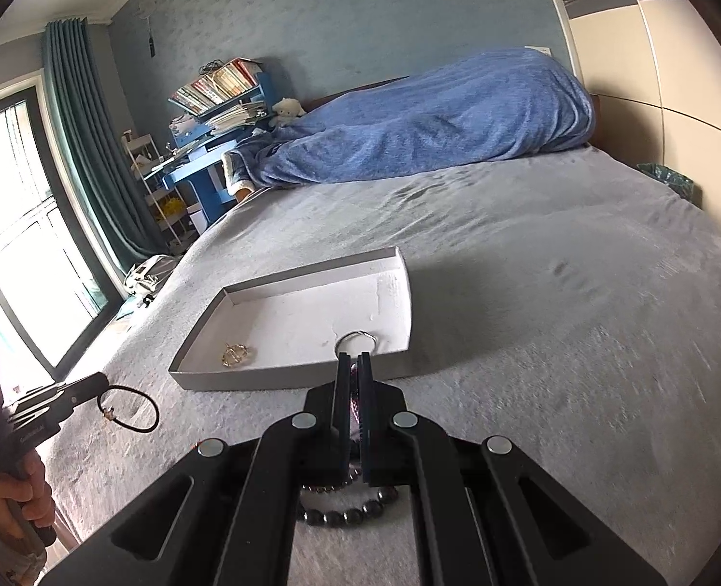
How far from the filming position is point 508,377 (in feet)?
0.76

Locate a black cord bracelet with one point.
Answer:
[129,408]

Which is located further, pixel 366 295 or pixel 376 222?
pixel 376 222

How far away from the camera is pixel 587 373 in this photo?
0.20 metres

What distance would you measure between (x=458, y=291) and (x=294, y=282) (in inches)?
9.27

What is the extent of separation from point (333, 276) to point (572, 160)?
0.76 meters

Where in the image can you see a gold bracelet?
(234,354)

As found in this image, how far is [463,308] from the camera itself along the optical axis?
1.050ft

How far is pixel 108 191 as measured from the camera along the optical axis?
1376 mm

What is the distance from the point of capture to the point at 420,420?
3.06 inches

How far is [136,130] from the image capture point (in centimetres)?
160.6

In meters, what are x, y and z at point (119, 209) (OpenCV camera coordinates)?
(-1.640, -0.571, 1.477)

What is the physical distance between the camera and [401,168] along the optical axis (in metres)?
0.91

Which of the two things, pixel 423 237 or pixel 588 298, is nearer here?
pixel 588 298

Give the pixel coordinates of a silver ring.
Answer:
[356, 340]

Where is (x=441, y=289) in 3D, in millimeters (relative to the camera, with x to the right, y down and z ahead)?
(100, -4, 360)

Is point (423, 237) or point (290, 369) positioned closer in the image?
point (290, 369)

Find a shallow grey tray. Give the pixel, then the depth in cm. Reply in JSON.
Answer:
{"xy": [296, 377], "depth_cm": 27.4}

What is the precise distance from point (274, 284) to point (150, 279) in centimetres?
142.3

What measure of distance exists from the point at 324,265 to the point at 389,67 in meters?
1.57

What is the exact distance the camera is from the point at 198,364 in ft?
1.16
